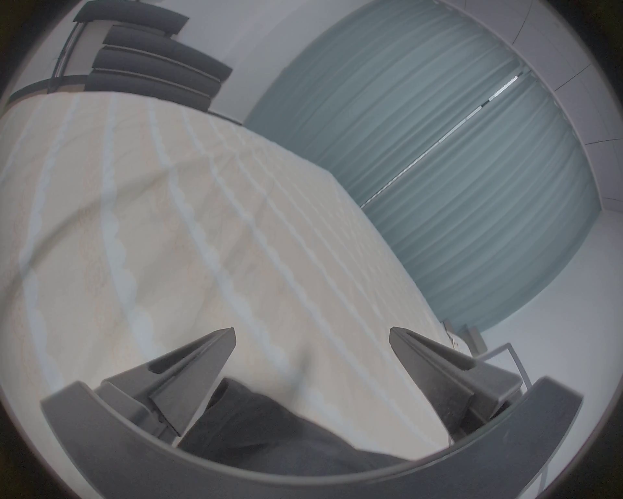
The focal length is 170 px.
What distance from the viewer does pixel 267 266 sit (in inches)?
7.46

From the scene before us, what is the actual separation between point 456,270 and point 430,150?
97.0 centimetres

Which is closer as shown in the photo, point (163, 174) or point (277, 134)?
point (163, 174)

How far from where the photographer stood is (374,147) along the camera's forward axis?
3.797ft

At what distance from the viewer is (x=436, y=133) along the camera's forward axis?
36.34 inches

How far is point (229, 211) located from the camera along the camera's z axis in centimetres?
19.5

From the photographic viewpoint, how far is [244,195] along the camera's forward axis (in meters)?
0.239

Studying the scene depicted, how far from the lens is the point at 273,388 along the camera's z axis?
11.0 centimetres

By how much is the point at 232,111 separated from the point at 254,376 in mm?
2276

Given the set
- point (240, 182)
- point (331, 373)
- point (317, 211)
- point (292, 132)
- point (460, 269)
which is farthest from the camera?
point (292, 132)

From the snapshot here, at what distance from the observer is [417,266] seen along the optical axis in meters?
1.240

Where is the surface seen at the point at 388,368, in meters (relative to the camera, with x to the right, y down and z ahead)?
(0.131, 0.201, 0.231)

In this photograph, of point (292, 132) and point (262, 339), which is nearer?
point (262, 339)

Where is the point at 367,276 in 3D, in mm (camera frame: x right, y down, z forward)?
(142, 68, 405)

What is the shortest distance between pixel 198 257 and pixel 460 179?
1553 millimetres

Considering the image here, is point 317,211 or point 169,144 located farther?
point 317,211

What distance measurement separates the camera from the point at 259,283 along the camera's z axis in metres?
0.167

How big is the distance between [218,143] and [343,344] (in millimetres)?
408

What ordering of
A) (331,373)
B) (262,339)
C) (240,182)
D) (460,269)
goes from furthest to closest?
(460,269) > (240,182) > (331,373) > (262,339)

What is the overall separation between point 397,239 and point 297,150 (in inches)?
46.86

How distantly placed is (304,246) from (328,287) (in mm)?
75

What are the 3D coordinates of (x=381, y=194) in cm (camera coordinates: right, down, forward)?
(55.7, -42.7, 123.2)

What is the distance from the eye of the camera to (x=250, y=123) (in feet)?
5.182
